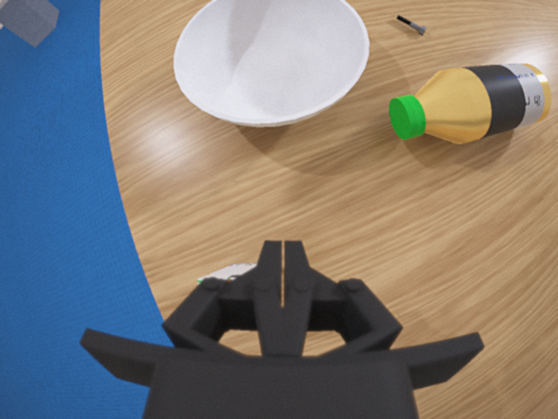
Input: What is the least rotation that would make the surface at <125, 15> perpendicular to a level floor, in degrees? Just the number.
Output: 90
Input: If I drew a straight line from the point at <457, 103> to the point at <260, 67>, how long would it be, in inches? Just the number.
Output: 6
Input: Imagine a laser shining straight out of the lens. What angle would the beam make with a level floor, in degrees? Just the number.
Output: 82
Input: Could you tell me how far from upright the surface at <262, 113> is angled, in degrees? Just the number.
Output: 50
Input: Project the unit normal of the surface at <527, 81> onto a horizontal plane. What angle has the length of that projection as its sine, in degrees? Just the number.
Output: 1
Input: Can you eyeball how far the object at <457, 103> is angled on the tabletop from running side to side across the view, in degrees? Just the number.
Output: 17
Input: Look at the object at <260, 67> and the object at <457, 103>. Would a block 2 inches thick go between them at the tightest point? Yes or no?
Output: no
